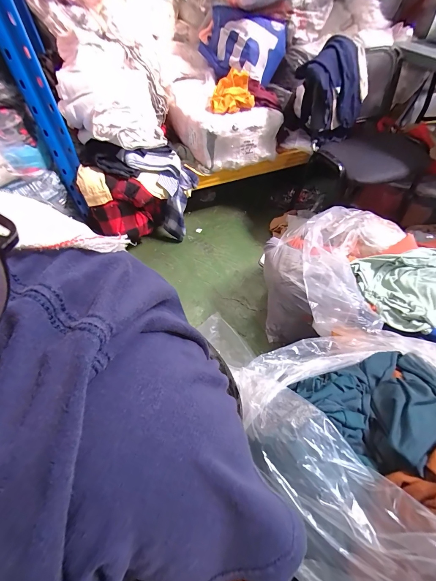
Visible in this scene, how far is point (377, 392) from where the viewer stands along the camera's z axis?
0.47 meters

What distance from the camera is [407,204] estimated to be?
1.47 meters

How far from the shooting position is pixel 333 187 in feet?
5.56

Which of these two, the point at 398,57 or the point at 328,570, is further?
the point at 398,57

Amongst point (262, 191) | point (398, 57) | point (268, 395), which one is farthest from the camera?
point (262, 191)

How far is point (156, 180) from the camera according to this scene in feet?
3.96

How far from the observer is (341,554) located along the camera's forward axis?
357 mm

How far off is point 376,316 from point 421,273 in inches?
11.64

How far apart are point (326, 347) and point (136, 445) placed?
618 mm

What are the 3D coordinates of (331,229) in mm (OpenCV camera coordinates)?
(442, -240, 1028)

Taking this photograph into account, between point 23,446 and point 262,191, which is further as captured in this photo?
point 262,191

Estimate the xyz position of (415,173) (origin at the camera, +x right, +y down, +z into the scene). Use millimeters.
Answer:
(980, -581, 1309)

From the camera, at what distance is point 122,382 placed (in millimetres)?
115

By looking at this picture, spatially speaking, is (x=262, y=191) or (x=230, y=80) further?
(x=262, y=191)

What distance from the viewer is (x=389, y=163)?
3.841ft

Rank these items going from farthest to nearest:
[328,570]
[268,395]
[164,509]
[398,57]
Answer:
[398,57] → [268,395] → [328,570] → [164,509]

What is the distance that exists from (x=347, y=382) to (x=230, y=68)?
1.52 m

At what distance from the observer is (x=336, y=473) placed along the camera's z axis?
15.12 inches

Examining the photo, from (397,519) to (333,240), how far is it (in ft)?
2.96

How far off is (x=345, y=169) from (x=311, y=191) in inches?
19.51

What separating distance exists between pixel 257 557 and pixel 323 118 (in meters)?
1.54

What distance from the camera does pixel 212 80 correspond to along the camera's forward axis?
1383 millimetres

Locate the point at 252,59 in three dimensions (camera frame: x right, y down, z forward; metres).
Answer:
(0.165, -1.123, 1.281)
